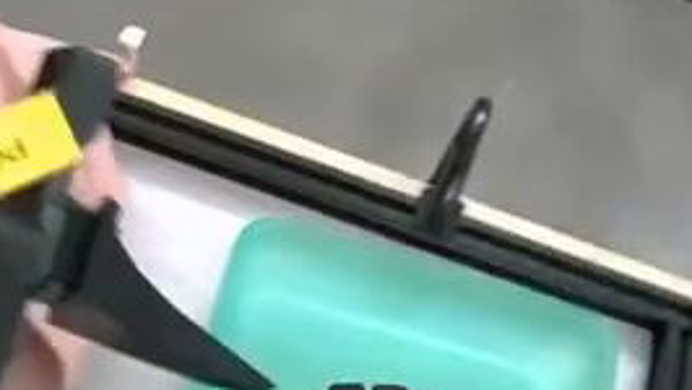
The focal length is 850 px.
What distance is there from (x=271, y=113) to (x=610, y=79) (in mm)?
702

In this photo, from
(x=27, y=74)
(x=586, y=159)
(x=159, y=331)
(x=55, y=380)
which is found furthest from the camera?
(x=586, y=159)

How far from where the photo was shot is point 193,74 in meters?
1.599

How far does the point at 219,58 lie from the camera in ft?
5.340

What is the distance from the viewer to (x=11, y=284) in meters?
0.187

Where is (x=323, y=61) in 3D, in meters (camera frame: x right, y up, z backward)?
(-0.047, 0.256, -1.670)

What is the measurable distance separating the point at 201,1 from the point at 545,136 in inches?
28.31

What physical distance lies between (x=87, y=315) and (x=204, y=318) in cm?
20.7

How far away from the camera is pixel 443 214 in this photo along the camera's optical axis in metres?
0.466

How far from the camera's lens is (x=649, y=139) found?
5.631 ft

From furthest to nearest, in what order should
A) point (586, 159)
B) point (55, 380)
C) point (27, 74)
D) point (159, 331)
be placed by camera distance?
point (586, 159), point (27, 74), point (55, 380), point (159, 331)

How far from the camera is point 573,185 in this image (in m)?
1.627

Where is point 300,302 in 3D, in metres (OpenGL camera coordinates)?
(-0.025, -0.058, -0.449)

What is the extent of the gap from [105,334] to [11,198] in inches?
2.46

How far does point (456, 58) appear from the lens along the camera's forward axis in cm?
173.3

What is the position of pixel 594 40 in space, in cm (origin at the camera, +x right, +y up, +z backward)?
(51.0, 31.6, -182.2)

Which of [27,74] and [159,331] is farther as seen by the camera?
[27,74]

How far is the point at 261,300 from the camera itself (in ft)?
1.463

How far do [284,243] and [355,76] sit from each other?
4.220ft

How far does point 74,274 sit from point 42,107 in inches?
1.92

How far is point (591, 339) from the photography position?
42.2 centimetres

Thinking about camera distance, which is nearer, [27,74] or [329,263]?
[329,263]
